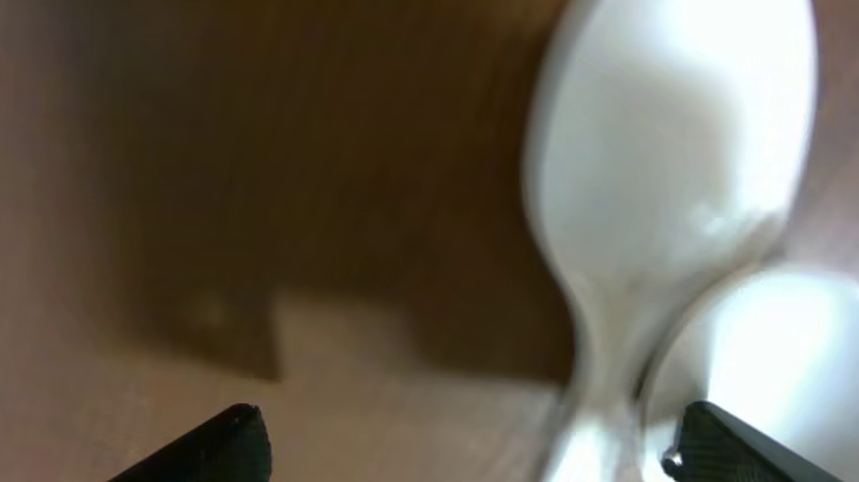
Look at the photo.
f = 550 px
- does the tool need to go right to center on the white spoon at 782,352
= Yes.
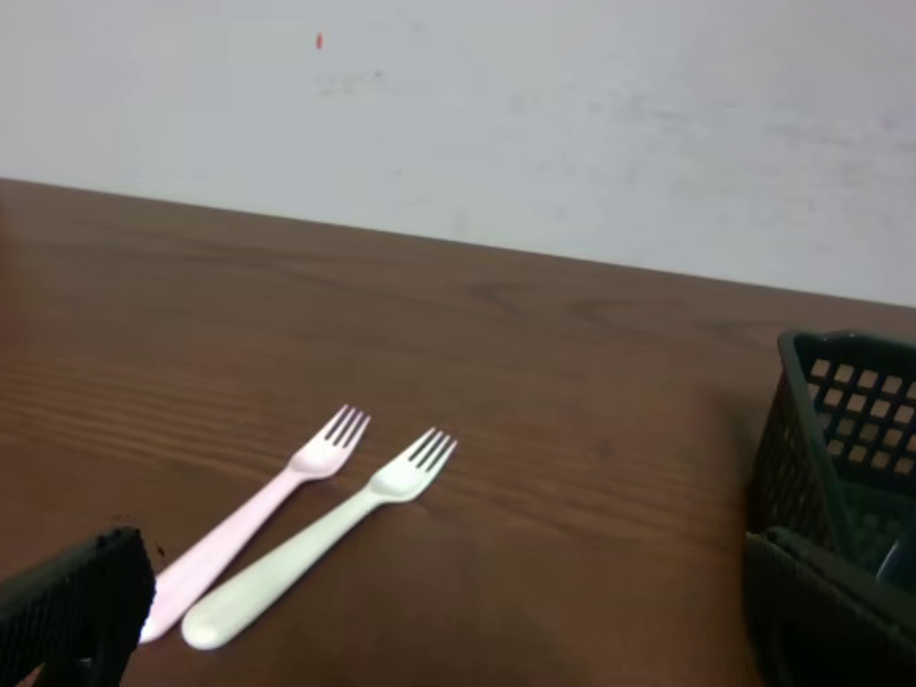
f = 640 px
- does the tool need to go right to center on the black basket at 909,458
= Yes.
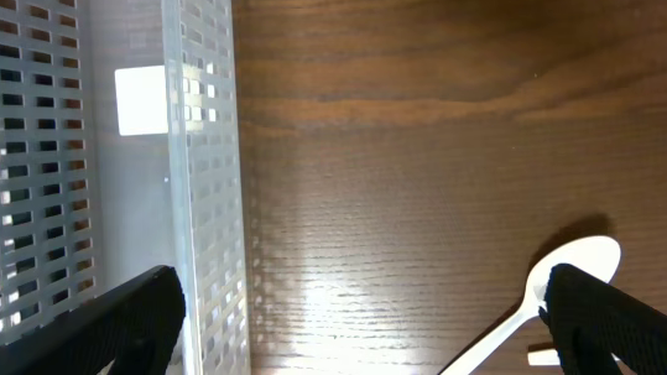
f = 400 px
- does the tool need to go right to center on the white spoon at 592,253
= Yes.
